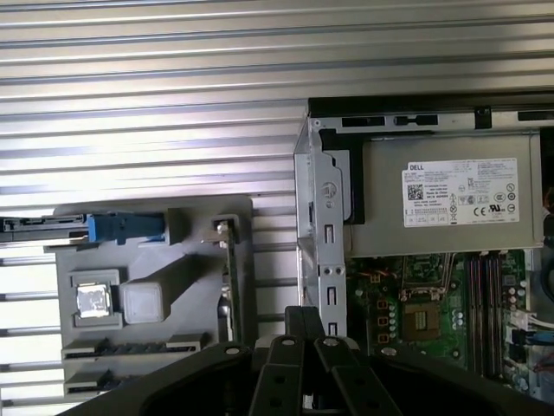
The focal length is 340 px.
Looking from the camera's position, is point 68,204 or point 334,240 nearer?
point 334,240

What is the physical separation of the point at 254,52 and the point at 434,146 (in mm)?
238

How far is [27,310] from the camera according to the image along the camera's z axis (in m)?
0.378

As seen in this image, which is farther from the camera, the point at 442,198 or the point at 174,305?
the point at 174,305

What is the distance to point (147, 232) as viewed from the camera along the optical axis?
29.9cm

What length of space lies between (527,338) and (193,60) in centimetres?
46.1

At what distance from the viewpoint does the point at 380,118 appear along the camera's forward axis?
21.1cm

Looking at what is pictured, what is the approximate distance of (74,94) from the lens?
375 mm

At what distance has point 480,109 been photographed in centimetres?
21.2

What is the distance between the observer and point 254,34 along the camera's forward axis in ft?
1.222

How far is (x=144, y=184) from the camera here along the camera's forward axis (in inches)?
14.82

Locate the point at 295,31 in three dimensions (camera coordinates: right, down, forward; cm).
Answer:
(2.0, -19.7, 37.2)

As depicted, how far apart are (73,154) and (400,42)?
0.381 metres

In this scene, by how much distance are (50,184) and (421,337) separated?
0.440m

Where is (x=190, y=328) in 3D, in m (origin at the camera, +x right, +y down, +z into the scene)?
(-0.095, 0.127, 0.372)

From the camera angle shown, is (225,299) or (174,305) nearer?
(225,299)

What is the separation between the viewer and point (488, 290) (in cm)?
36.2

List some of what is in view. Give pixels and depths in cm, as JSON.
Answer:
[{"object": "ram", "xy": [131, 347], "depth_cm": 36.4}]
